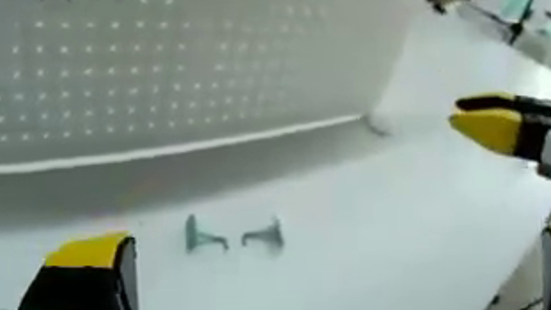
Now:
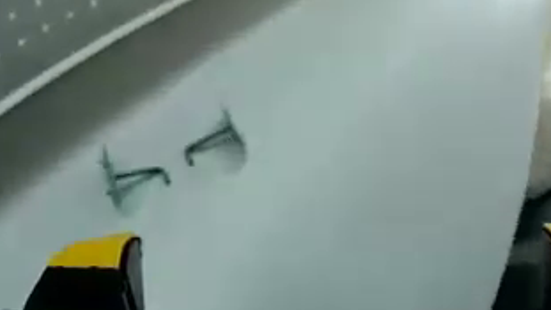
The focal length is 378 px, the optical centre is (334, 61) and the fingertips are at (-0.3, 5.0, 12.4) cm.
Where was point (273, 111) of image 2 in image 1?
[309, 231]
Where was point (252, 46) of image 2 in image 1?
[307, 184]
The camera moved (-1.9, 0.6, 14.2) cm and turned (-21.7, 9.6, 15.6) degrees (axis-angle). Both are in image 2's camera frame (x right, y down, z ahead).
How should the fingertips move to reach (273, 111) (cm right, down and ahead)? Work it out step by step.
Match in image 1: (309, 231)
Lens distortion: too large to triangulate
Estimated depth ≈ 29.6 cm
Right of the camera = (x - centre x) * depth / focal length = (273 - 334) * 29.6 / 378 = -4.8 cm
Down from the camera = (y - centre y) * depth / focal length = (111 - 61) * 29.6 / 378 = 3.9 cm
Offset = (right, down, depth) - fingertips = (-4.8, 3.9, 29.6) - (-0.3, 5.0, 12.4) = (-4.5, -1.1, 17.2) cm
Between the fingers? no
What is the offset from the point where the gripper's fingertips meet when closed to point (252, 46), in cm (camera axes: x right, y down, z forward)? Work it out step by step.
Match in image 1: (307, 184)
Lens distortion: small
Without the rotation = (307, 184) rotated by (21.7, -9.6, -15.6) degrees = (259, 50)
Shift in x = 259 - 252 = 7 px, too small to triangulate
Estimated depth ≈ 35.0 cm
Right of the camera ≈ -7.8 cm
Down from the camera ≈ -1.4 cm
Offset = (right, down, depth) - fingertips = (-7.8, -1.4, 35.0) - (-0.3, 5.0, 12.4) = (-7.5, -6.4, 22.6) cm
Between the fingers? no
